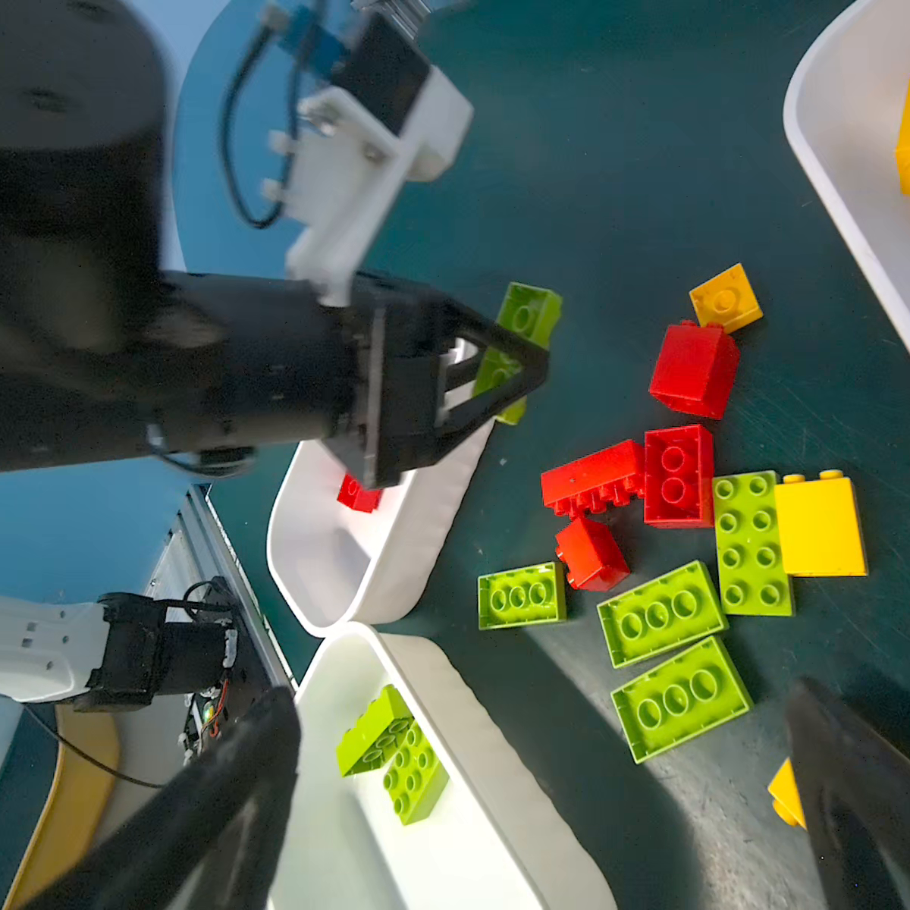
If this photo were mirrored left-to-right, would the lime green lego at pixel column 656, row 617 then appear to the right of the lime oblong brick at pixel column 519, row 595?
A: no B: yes
Answer:
A: no
If x increases rightward in the image, is the image x of the lime oblong brick at pixel column 519, row 595 minus the image x of the lime green lego at pixel column 656, row 617 negative or positive?
A: negative B: positive
Answer:
A: negative
